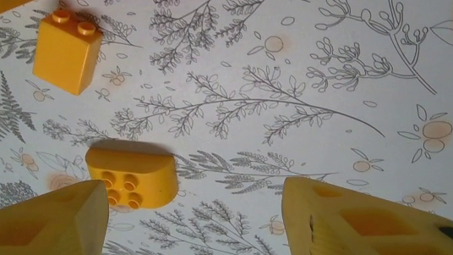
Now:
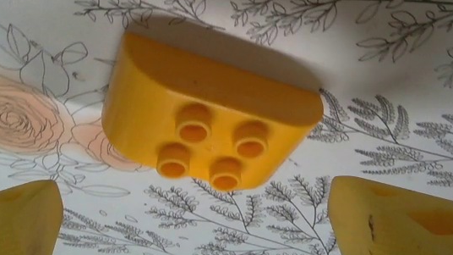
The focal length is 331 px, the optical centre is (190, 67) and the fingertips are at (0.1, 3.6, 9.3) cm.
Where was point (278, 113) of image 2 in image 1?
[136, 168]
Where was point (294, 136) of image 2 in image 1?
[158, 178]
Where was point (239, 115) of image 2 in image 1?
[121, 173]
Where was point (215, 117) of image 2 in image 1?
[114, 175]
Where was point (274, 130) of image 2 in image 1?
[138, 177]
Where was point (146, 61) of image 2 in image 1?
[91, 158]
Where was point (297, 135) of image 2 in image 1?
[161, 177]
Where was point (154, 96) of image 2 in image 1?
[93, 171]
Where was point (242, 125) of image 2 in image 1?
[125, 177]
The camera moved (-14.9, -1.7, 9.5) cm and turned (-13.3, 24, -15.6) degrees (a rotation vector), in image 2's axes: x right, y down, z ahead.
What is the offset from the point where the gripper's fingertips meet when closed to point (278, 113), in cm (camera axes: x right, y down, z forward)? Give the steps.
Match in image 1: (136, 168)
Lens distortion: small
Corrected for the turn = (136, 168) rotated by (13.3, -24, 15.6) degrees = (-40, 58)
Disparity in x = -40 - 278 = -318 px
Pixels from centre = -40 - 190 = -230 px
Depth = (focal length * move right - pixels from centre * move ahead) / disparity = (331 * (-14.9) - (-230) * 9.5) / (-318) = (-4931.9 - (-2185)) / (-318) = -2746.9 / (-318) = 8.6 cm
Right of the camera = (x - centre x) * depth / focal length = (278 - 190) * 8.6 / 331 = 2.3 cm
Down from the camera = (y - centre y) * depth / focal length = (113 - 67) * 8.6 / 331 = 1.2 cm
From the fingertips = (right, down, depth) - fingertips = (2.3, 1.2, 8.6) - (0.1, 3.6, 9.3) = (2.2, -2.4, -0.7) cm
Would the fingertips close on that exact spot? no
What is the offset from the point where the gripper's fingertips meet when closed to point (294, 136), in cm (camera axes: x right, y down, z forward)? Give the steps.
Match in image 1: (158, 178)
Lens distortion: small
Corrected for the turn = (158, 178) rotated by (13.3, -24, 15.6) degrees = (-14, 74)
Disparity in x = -14 - 294 = -308 px
Pixels from centre = -14 - 190 = -204 px
Depth = (focal length * move right - pixels from centre * move ahead) / disparity = (331 * (-14.9) - (-204) * 9.5) / (-308) = (-4931.9 - (-1938)) / (-308) = -2993.9 / (-308) = 9.7 cm
Right of the camera = (x - centre x) * depth / focal length = (294 - 190) * 9.7 / 331 = 3.0 cm
Down from the camera = (y - centre y) * depth / focal length = (136 - 67) * 9.7 / 331 = 2.0 cm
From the fingertips = (right, down, depth) - fingertips = (3.0, 2.0, 9.7) - (0.1, 3.6, 9.3) = (2.9, -1.6, 0.4) cm
Would the fingertips close on that exact spot? maybe
